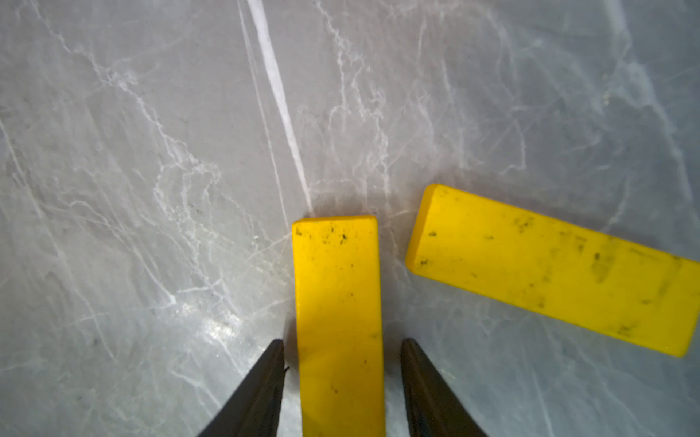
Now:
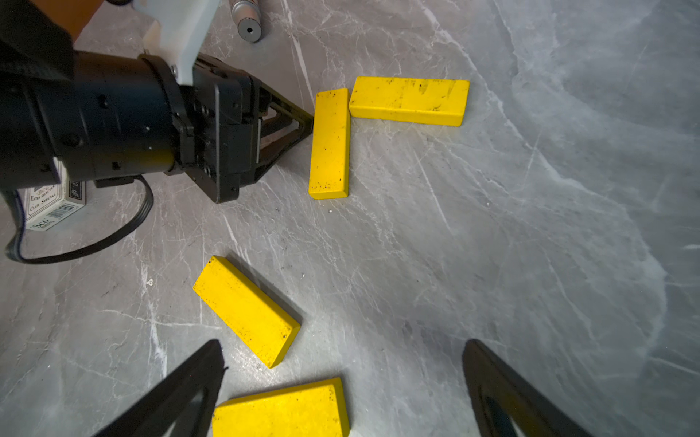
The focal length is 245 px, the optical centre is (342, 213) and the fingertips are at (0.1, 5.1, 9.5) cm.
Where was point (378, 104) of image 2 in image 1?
[489, 287]
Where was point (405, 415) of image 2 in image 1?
out of view
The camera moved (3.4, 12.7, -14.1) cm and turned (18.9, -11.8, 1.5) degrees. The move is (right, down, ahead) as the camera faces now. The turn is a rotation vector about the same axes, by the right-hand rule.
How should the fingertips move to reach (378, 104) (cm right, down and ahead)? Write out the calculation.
Match in image 1: (489, 287)
Lens distortion: small
With the camera's turn undone = (489, 287) rotated by (-18.9, 11.8, -1.5) degrees = (615, 410)
Disparity in y = 410 - 104 = 306 px
Pixels from centre = 410 - 213 = 197 px
Depth = (focal length * move down - pixels from centre * move ahead) / disparity = (245 * 12.7 - 197 * (-14.1)) / 306 = (3111.5 - (-2777.7)) / 306 = 5889.2 / 306 = 19.2 cm
Right of the camera ~ 2.8 cm
Down from the camera ~ -7.9 cm
Offset = (right, down, depth) - fingertips = (2.8, -7.9, 19.2) - (0.1, 5.1, 9.5) = (2.7, -13.0, 9.7) cm
Would the fingertips close on that exact spot? no
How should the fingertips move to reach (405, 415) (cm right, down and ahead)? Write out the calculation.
Match in image 1: out of view, so can't triangulate
Depth ~ 15.2 cm
Right of the camera ~ 3.9 cm
Down from the camera ~ 11.7 cm
Offset = (right, down, depth) - fingertips = (3.9, 11.7, 15.2) - (0.1, 5.1, 9.5) = (3.8, 6.6, 5.7) cm
Would the fingertips close on that exact spot? no
